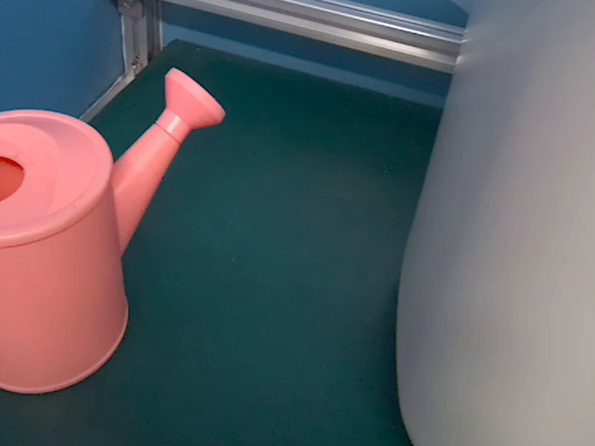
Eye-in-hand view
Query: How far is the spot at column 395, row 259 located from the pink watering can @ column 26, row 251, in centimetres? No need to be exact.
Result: 26 cm
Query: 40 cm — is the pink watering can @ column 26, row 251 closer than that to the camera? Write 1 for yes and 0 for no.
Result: 1
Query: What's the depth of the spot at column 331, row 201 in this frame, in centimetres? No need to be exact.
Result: 44 cm
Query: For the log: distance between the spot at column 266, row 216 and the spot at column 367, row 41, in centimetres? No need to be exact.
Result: 18 cm
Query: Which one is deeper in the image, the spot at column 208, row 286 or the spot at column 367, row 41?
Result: The spot at column 367, row 41
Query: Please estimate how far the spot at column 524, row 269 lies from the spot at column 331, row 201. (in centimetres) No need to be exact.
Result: 25 cm
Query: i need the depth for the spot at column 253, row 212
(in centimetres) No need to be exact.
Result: 42 cm
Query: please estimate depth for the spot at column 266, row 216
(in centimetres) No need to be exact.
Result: 42 cm
